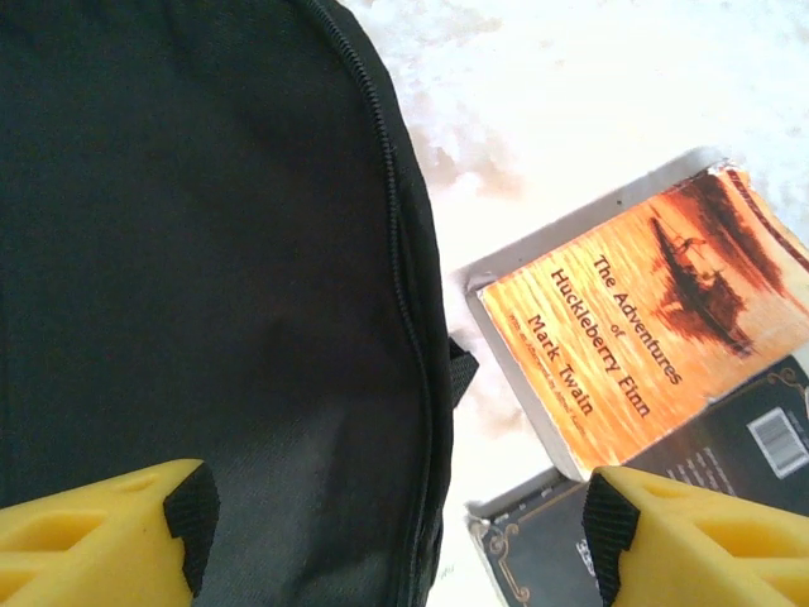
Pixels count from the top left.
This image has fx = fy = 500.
Input: Swinging the camera right or left would put the dark book at pixel (746, 449) farther from the centre of view. Which is it?
a) left b) right
Output: a
Input: If the picture were flipped upside down, would the barcode label at pixel (774, 433) be below the orange paperback at pixel (647, 316)?
a) yes b) no
Output: b
Input: Should the camera swing left or right to bring the bag at pixel (223, 278) toward the centre of the view?
a) right b) left
Output: b
Input: To put the barcode label at pixel (774, 433) on the opposite side of the orange paperback at pixel (647, 316) in the camera's view, should it be moved left or right?
a) right b) left
Output: b
Input: Rotate the picture 270 degrees clockwise. Does the orange paperback at pixel (647, 316) end up below or above the barcode label at pixel (774, 433)?
a) below b) above
Output: a
